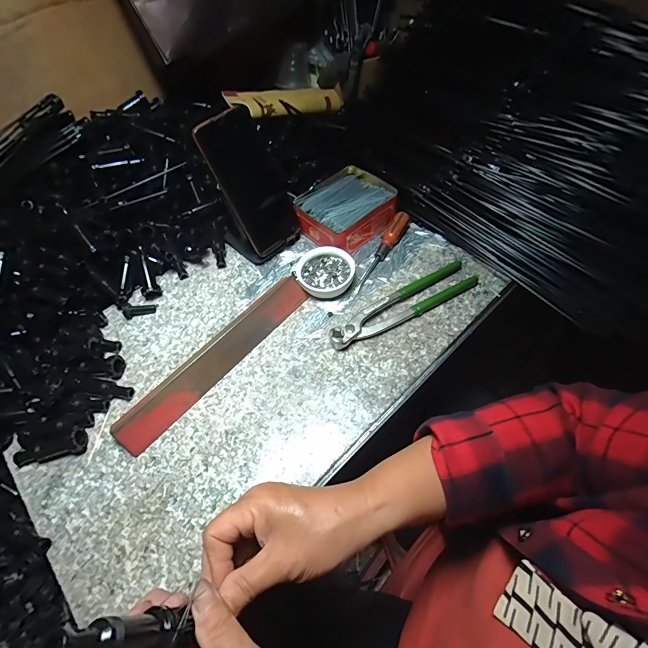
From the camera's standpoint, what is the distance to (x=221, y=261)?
1.709 feet

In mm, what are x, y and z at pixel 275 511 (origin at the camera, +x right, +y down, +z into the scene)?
(-32, 126, 252)

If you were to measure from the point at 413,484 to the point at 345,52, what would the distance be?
2.377 feet

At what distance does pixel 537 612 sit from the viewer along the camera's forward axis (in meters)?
0.229

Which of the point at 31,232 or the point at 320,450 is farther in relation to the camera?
the point at 31,232

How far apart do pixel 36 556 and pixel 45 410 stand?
0.143 meters

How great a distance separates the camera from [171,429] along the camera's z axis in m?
0.395

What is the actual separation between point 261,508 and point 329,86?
0.741 m

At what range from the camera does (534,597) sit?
9.17 inches

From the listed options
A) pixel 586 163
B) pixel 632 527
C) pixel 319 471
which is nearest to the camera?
pixel 632 527

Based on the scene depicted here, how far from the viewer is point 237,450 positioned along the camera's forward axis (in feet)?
1.236

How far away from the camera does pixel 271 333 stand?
1.499 feet

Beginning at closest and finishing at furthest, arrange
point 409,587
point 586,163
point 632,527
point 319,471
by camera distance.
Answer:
point 632,527
point 319,471
point 586,163
point 409,587

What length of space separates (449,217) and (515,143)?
131 mm

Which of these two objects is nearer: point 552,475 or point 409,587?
point 552,475

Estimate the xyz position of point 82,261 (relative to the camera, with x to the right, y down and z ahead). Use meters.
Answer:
(-0.306, -0.080, 0.474)

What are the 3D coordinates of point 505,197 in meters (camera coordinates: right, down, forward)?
(0.240, -0.167, 0.493)

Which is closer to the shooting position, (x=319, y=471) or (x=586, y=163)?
(x=319, y=471)

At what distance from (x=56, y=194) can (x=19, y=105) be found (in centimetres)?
14.8

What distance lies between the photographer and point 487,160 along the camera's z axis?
0.516 meters

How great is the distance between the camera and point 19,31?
475mm

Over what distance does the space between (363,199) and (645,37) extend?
0.393 meters

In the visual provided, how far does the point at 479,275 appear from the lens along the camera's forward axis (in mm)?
483
